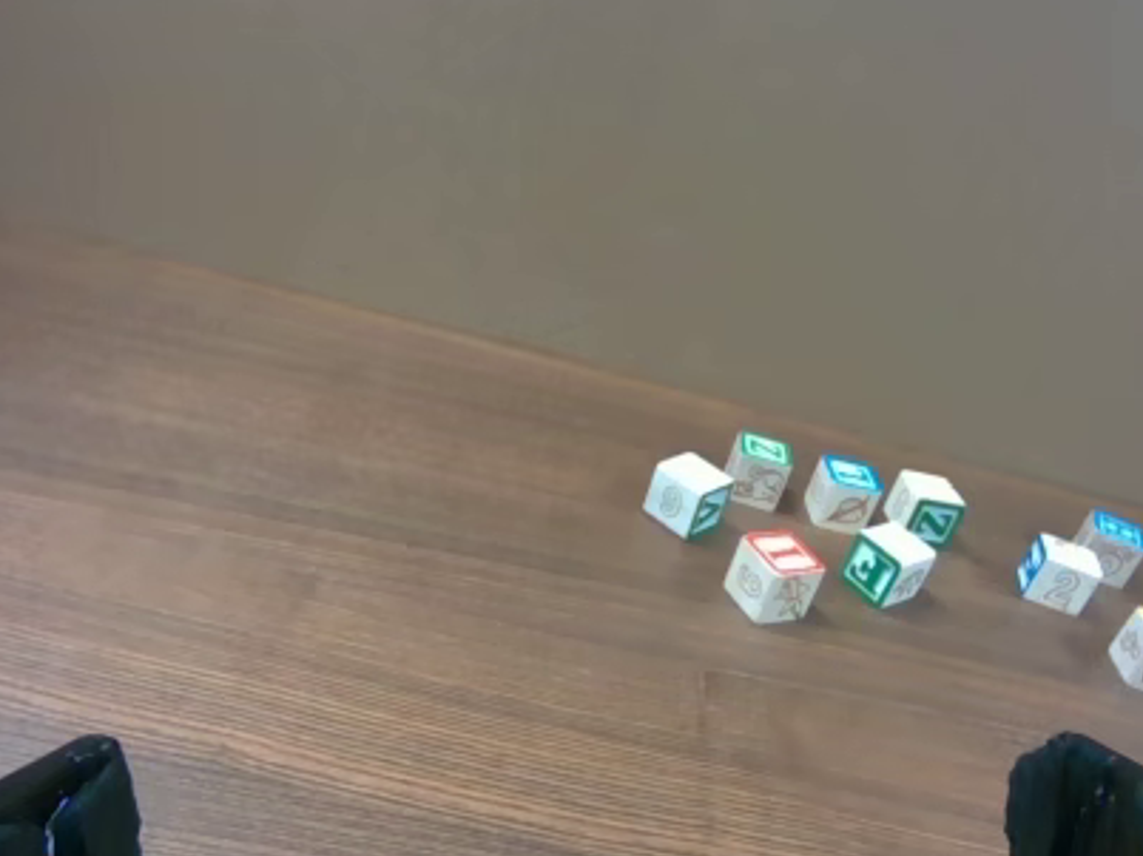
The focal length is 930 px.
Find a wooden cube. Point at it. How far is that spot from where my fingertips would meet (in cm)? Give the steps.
Where the fingertips would meet: at (584, 784), depth ≈ 9.5 cm
Wooden cube: at (774, 570), depth ≈ 41.2 cm
Forward = object depth - fingertip depth = 41.2 - 9.5 = 31.7 cm
Right of the fingertips ≈ 8.1 cm
Down from the fingertips ≈ 1.6 cm
Total distance = √(forward² + right² + down²) = √(31.7² + 8.1² + 1.6²) = 32.8 cm
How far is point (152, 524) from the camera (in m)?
0.375
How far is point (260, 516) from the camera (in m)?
0.399
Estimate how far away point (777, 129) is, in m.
0.551
